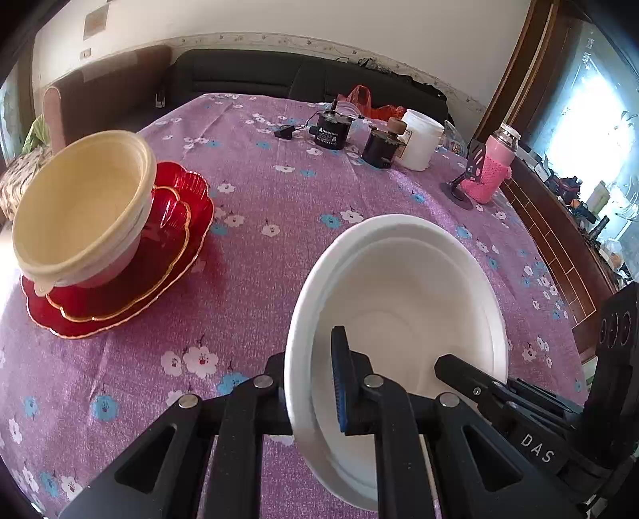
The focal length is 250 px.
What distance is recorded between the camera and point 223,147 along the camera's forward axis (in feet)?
1.10

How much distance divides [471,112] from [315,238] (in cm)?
196.7

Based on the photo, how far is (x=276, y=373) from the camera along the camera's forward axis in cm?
8.4

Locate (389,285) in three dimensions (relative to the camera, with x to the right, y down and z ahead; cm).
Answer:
(4.5, 1.0, 15.2)

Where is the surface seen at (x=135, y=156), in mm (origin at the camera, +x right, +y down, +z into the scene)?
(-157, -97, 150)

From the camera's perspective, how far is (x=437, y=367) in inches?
5.62

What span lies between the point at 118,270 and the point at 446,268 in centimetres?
24.5

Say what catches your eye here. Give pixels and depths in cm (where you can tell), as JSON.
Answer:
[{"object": "purple flowered tablecloth", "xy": [259, 223], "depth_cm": 25.2}, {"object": "dark sofa", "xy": [255, 76], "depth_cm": 107.1}, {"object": "pink-sleeved bottle", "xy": [497, 163], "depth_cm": 36.4}, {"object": "small black clip", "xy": [284, 131], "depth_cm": 38.4}, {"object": "phone stand", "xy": [465, 179]}, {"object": "white jar", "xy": [419, 139], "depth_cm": 38.7}]

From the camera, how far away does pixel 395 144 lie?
0.37 m

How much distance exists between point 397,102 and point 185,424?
1.60m

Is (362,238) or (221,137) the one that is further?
(221,137)

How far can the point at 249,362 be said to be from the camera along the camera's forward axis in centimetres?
16.3

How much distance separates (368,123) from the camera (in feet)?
1.69

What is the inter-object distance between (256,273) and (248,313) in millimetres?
41

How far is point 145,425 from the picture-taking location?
11.0 centimetres

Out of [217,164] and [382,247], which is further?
[217,164]

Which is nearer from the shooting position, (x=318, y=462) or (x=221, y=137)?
(x=318, y=462)

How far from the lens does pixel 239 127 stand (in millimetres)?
395
